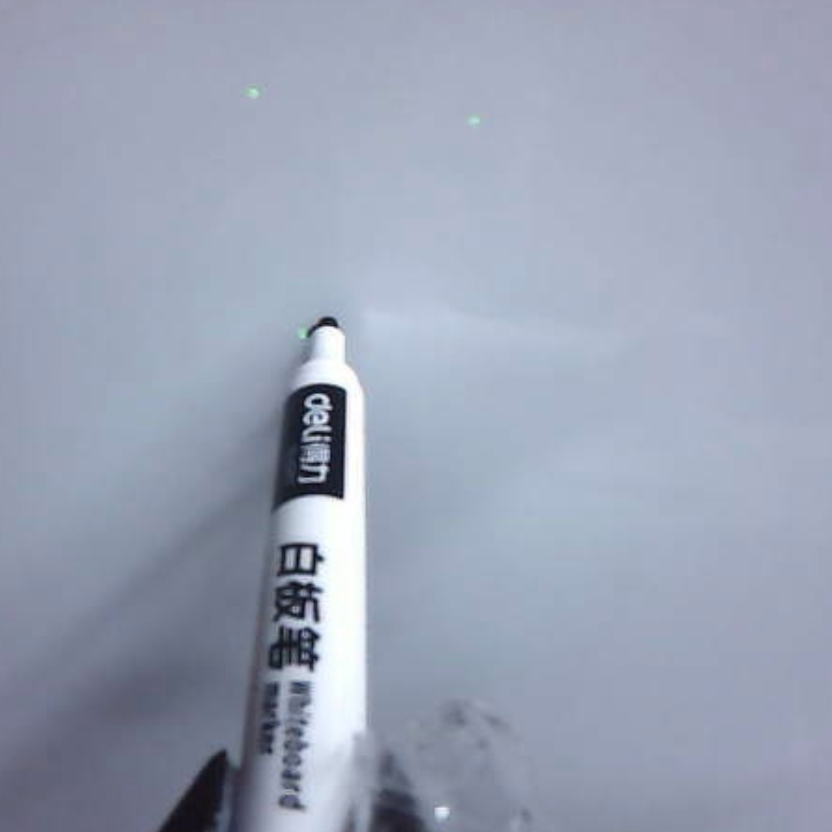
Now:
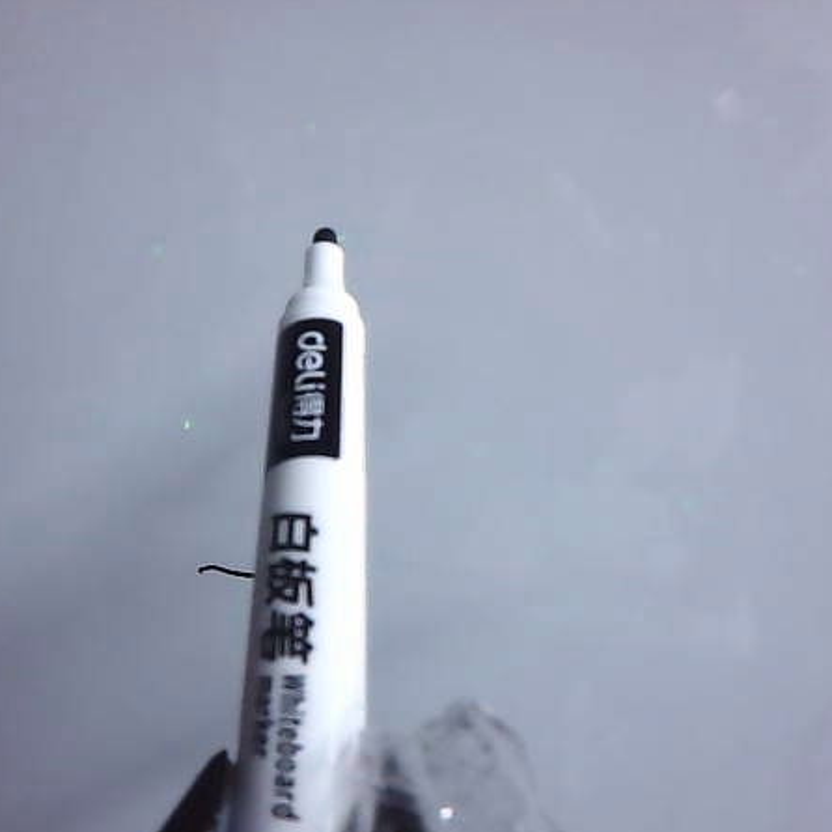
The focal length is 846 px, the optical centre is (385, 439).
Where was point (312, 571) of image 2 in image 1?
moved
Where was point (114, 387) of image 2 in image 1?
out of view
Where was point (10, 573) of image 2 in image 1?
out of view
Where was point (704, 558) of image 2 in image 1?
out of view
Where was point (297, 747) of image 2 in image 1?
moved
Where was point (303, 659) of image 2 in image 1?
moved
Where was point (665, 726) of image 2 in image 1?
out of view
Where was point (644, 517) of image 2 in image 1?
out of view
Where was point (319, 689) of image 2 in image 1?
moved
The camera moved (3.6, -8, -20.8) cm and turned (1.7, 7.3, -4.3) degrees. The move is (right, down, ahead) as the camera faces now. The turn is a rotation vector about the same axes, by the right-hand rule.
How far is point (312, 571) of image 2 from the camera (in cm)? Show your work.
Match in image 1: it moved, so can't triangulate
Depth ≈ 10.1 cm
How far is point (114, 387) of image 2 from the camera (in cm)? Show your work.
Match in image 1: out of view, so can't triangulate
Depth ≈ 38.2 cm
